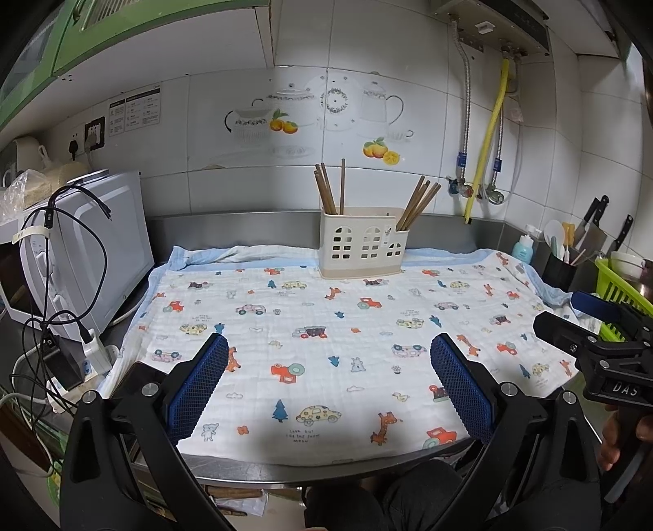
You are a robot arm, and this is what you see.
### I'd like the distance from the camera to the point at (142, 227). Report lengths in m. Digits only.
0.45

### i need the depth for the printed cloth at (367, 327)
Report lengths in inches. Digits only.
16

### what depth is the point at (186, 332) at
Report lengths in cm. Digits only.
35

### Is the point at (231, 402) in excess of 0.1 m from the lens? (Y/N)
Y

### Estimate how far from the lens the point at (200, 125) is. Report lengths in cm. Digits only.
46

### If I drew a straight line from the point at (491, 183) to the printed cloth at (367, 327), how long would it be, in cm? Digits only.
59

